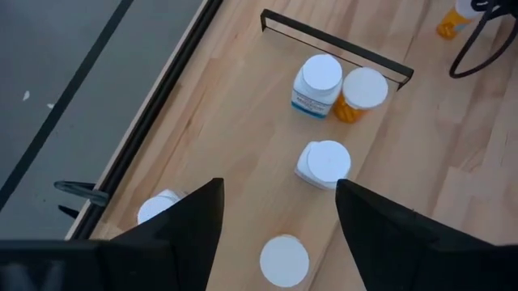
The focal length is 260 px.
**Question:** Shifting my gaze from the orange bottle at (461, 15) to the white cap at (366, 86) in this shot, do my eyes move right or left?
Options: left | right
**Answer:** left

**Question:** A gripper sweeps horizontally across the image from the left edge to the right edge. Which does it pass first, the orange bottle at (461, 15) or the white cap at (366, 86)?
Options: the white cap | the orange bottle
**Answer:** the white cap

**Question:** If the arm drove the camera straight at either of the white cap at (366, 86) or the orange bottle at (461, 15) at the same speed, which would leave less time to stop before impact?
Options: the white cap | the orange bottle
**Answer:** the white cap

